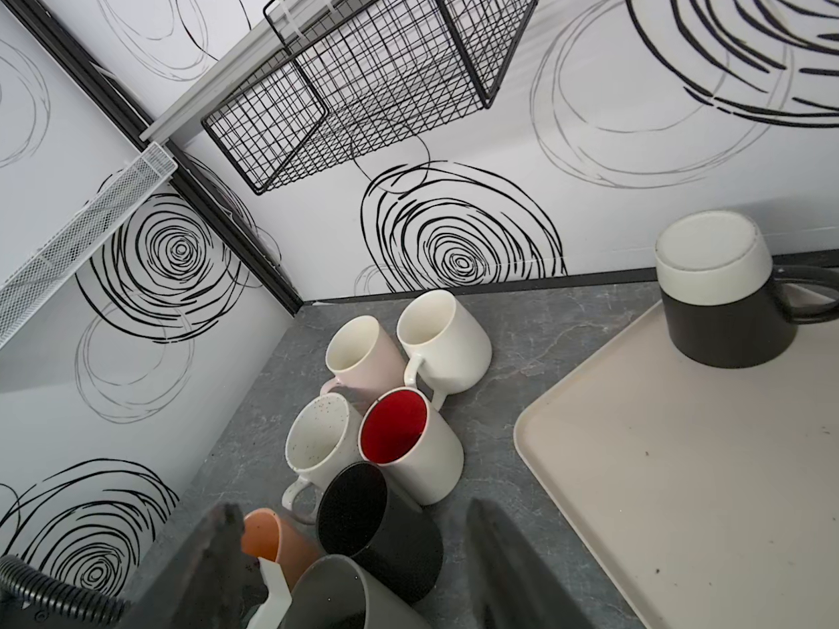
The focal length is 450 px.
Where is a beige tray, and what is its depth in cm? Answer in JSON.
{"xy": [785, 501], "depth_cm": 30.4}
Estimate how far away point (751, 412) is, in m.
0.35
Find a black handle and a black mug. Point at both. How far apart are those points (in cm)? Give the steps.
Black handle: pixel (811, 276), depth ≈ 33.1 cm
Black mug: pixel (401, 538), depth ≈ 38.3 cm
Difference across the image ≈ 36.6 cm
Depth difference = 38.3 - 33.1 = 5.2 cm
Distance = sqrt(difference across the image^2 + depth difference^2) = sqrt(36.6^2 + 5.2^2) = 37.0 cm
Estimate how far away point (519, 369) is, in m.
0.51
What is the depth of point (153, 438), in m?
0.78
